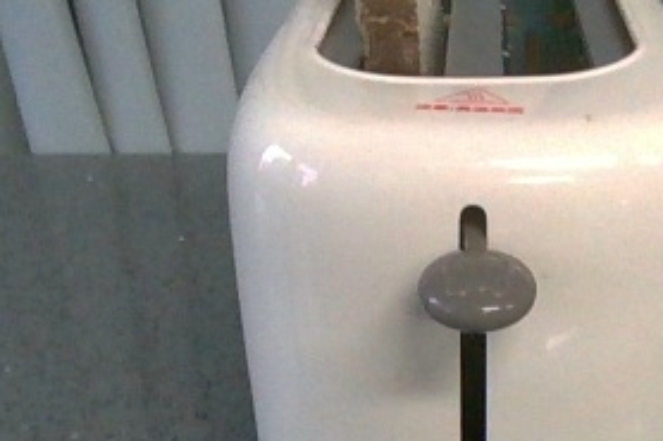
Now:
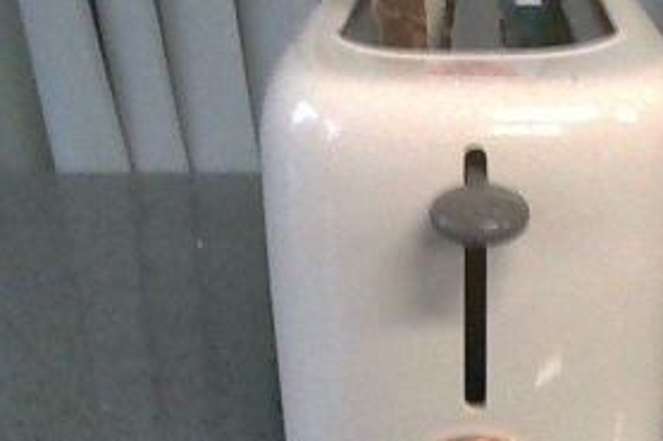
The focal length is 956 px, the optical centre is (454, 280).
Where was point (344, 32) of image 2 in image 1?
[323, 46]
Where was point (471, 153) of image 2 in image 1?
[467, 210]
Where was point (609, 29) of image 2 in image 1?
[625, 38]
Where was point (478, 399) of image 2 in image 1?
out of view
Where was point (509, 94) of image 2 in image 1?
[513, 137]
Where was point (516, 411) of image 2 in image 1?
out of view
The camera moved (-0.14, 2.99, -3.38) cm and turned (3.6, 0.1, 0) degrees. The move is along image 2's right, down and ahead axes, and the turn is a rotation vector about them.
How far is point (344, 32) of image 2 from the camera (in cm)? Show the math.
Same point in image 1: (323, 46)
Lens distortion: small
Without the rotation = (323, 46) rotated by (-3.6, -0.1, 0) degrees = (323, 109)
Shift in y = 109 - 32 = 77 px
Pixels from centre = 109 - 280 = -171 px
Depth = (focal length * move down - pixels from centre * move ahead) / shift = (956 * 2.99 - (-171) * (-3.38)) / 77 = (2858.44 - 577.98) / 77 = 2280.46 / 77 = 29.6 cm
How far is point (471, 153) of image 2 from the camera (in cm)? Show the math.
Same point in image 1: (467, 210)
Lens distortion: small
Without the rotation = (467, 210) rotated by (-3.6, -0.1, 0) degrees = (465, 270)
Shift in y = 270 - 153 = 117 px
Pixels from centre = 270 - 280 = -10 px
Depth = (focal length * move down - pixels from centre * move ahead) / shift = (956 * 2.99 - (-10) * (-3.38)) / 117 = (2858.44 - 33.8) / 117 = 2824.64 / 117 = 24.1 cm
